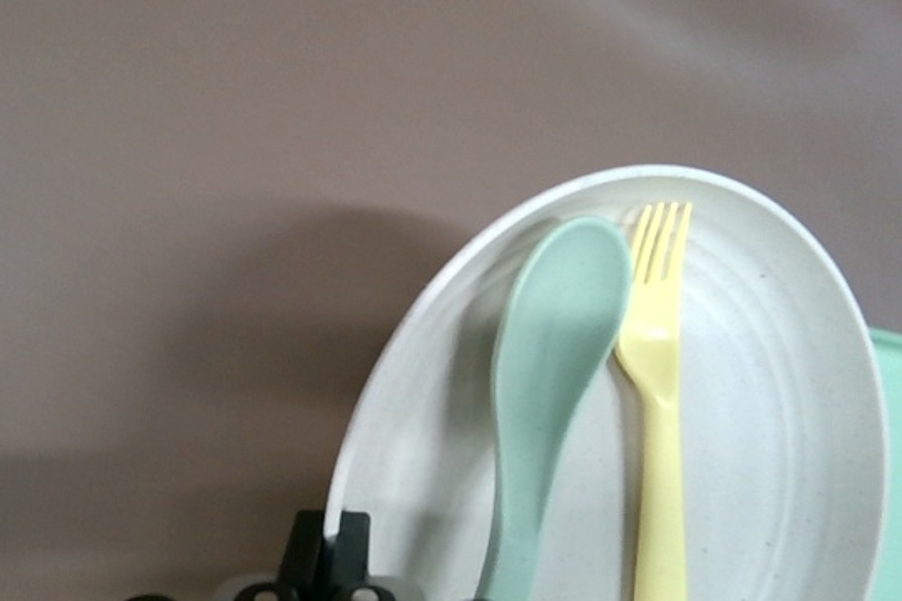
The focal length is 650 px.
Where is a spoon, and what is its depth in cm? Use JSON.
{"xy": [564, 310], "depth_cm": 15.8}
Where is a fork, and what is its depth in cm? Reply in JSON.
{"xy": [646, 349], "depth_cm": 17.7}
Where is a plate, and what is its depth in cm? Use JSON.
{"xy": [785, 431], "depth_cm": 19.0}
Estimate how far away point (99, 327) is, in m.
0.234
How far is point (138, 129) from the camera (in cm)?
23.7
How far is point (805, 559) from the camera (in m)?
0.189
